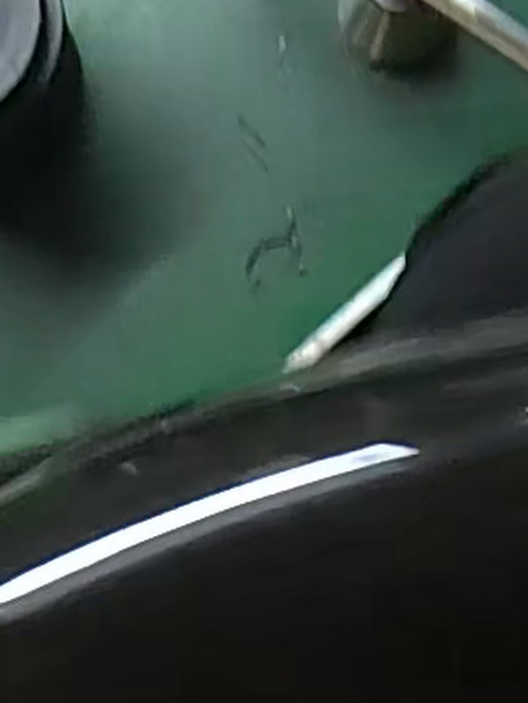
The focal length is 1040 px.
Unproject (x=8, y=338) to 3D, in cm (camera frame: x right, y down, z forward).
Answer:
(-14.1, -0.7, 56.9)

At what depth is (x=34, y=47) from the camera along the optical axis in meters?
0.486

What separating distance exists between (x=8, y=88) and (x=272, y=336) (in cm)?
18.9

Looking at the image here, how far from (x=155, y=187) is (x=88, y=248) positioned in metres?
0.050

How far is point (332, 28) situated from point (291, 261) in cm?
13.0

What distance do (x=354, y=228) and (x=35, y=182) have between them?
0.581 ft

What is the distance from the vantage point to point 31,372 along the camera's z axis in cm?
56.5

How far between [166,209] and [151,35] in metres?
0.098

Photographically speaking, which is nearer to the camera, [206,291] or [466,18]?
[466,18]

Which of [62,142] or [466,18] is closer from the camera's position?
[466,18]

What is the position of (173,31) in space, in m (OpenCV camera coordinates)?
(-0.051, -0.178, 0.580)

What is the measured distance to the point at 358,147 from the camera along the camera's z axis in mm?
574

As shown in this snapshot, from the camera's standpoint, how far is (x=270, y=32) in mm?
578

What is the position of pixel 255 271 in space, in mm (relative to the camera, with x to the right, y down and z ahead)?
(-5, -44, 570)

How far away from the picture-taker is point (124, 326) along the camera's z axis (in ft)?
1.848

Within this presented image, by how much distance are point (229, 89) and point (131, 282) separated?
4.74 inches

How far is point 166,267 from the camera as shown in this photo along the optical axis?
1.860ft

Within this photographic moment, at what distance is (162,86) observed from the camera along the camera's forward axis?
57.5 centimetres

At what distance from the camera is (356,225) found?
572 mm

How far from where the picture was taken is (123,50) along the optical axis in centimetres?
57.6
